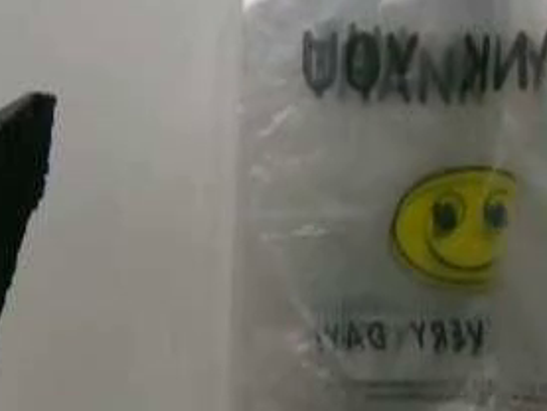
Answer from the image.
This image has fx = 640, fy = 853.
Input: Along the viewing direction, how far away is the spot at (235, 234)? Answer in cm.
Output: 43.1 cm.
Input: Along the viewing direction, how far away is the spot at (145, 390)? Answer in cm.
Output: 46.0 cm.
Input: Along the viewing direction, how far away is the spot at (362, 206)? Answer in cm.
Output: 44.2 cm.
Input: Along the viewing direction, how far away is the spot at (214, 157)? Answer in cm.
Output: 44.4 cm.
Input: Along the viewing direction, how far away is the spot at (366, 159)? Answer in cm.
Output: 44.0 cm.
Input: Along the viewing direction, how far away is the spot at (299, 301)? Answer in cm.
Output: 43.9 cm.
